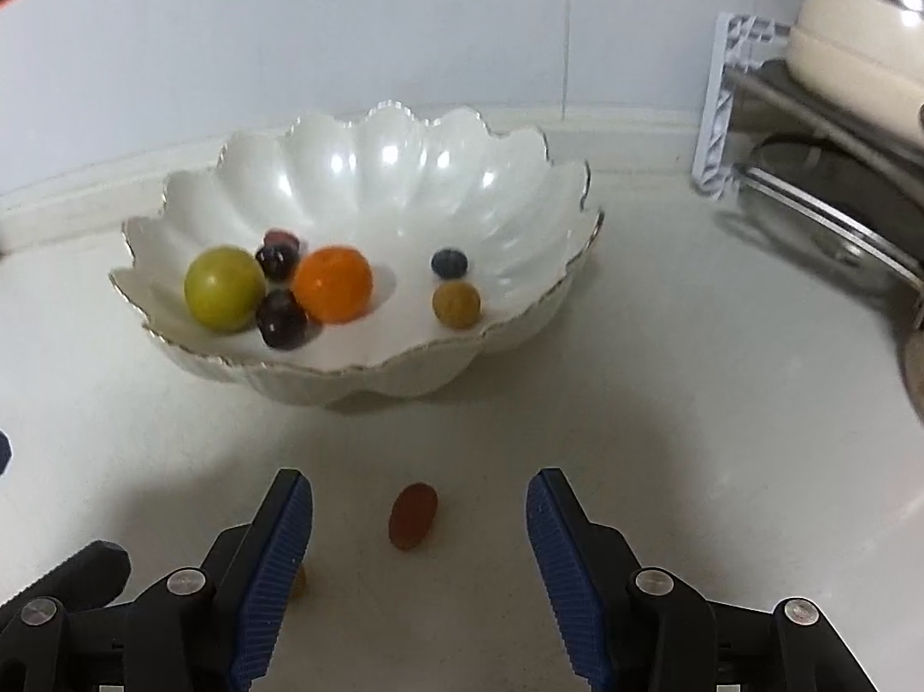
- Before grasping, the arm should get the green fruit at pixel (223, 285) into the image centre. Should the camera yaw right or left?
1) left
2) right
- 1
- To blur out the green fruit at pixel (223, 285) for privacy, which half of the image should I blur, left or right?
1) left
2) right
- 1
